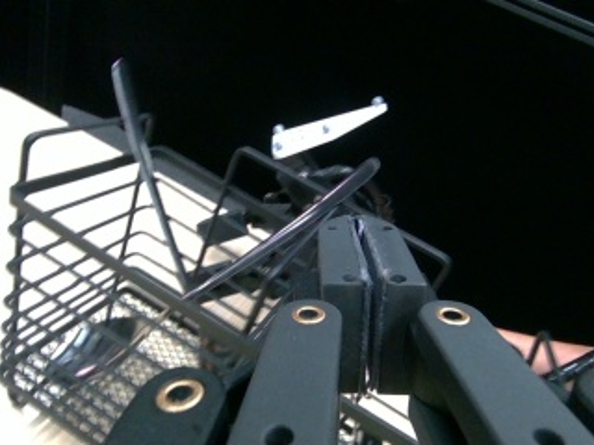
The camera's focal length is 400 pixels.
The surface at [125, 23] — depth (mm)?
about 1349 millimetres

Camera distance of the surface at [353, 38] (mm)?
about 1085 millimetres

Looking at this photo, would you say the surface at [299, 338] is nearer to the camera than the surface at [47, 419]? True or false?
true

